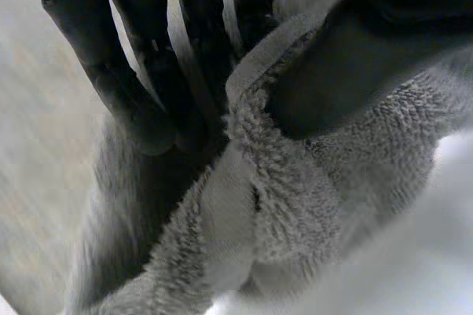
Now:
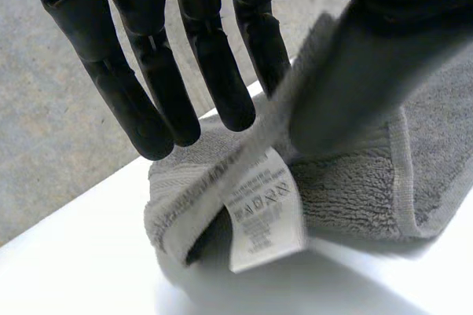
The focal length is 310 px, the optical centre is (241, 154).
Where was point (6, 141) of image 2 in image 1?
[86, 208]
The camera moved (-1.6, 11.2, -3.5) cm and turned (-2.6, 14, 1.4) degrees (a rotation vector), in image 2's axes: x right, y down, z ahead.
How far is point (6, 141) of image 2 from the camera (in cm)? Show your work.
Match in image 1: (86, 208)
Lens distortion: small
With the camera's turn undone = (86, 208) rotated by (2.6, -14, -1.4) degrees = (-21, 207)
Parallax in y = 207 - 141 = 66 px
Pixels from centre = 207 - 154 = 53 px
Depth = (focal length * move down - pixels from centre * move ahead) / parallax = (310 * 11.2 - 53 * (-3.5)) / 66 = (3472 - (-185.5)) / 66 = 3657.5 / 66 = 55.4 cm
